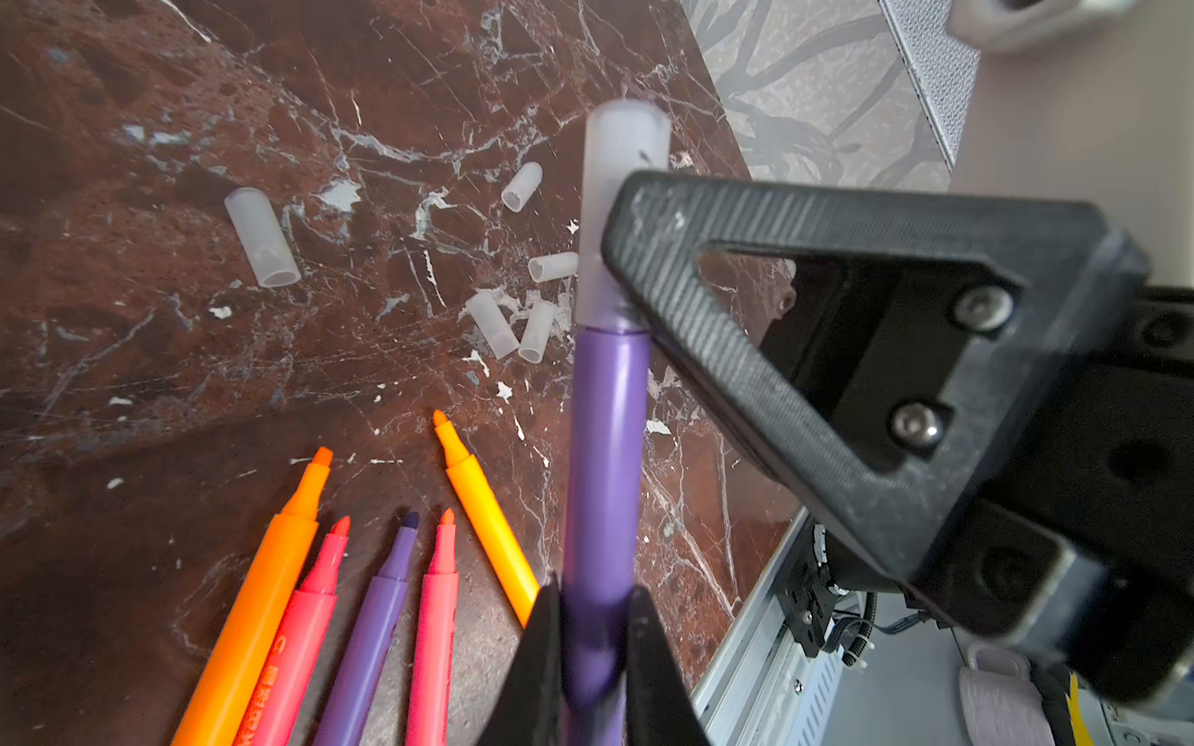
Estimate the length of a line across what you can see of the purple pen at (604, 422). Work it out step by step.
Actual span: about 1.3 cm
Edges: (571, 420), (644, 426)
Span in the image = sqrt((644 - 571)^2 + (426 - 420)^2) = 73 px
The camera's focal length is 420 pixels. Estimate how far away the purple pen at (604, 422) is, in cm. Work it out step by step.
Depth = focal length * actual span / span in the image = 420 * 1.3 / 73 = 7.5 cm
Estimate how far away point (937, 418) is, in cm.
7.1
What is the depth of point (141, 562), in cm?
13.6
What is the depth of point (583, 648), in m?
0.073
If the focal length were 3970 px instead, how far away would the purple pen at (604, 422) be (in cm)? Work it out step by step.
Depth = focal length * actual span / span in the image = 3970 * 1.3 / 73 = 70.7 cm
